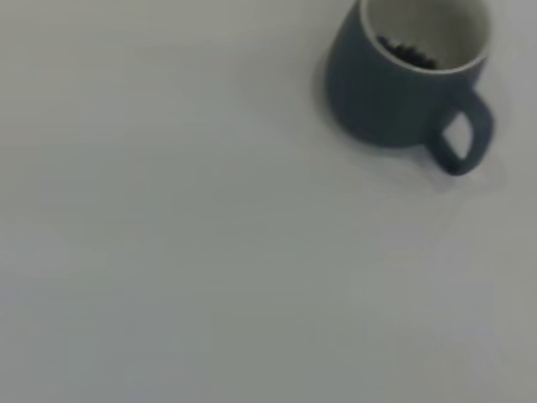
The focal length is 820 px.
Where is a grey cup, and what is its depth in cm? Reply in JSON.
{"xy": [406, 72], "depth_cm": 48.5}
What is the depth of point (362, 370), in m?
0.514
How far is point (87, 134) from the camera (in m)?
0.540
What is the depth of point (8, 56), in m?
0.551
